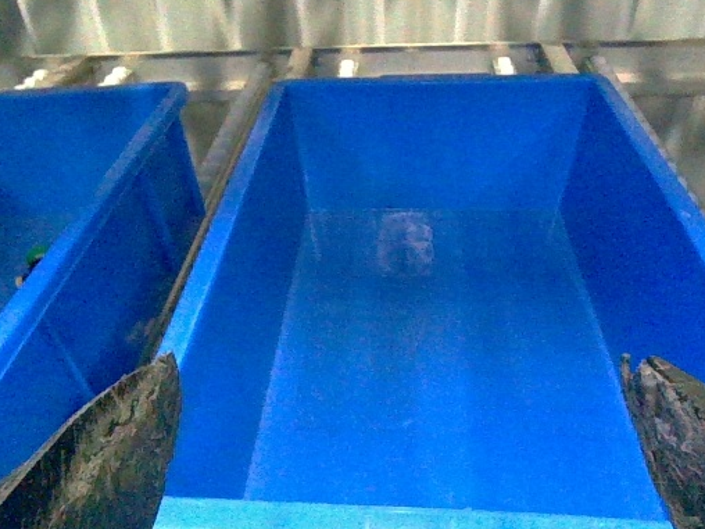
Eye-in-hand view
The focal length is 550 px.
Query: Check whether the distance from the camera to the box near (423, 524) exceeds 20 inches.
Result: no
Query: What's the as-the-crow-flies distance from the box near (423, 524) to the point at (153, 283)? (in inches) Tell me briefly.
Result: Around 15.9 inches, point to point.
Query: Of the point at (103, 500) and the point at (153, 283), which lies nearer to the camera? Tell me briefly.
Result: The point at (103, 500) is nearer the lens.
